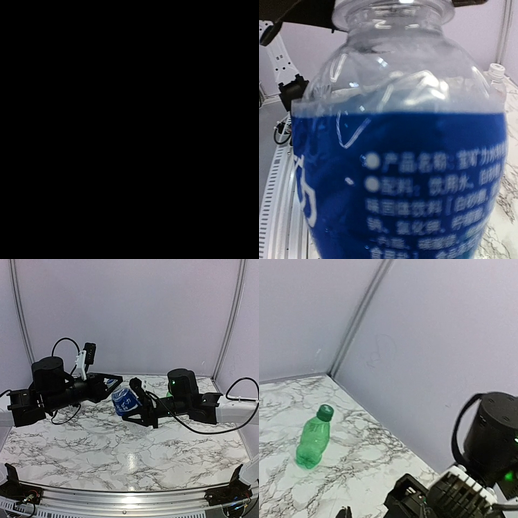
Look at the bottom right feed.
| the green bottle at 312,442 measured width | 2.3 in |
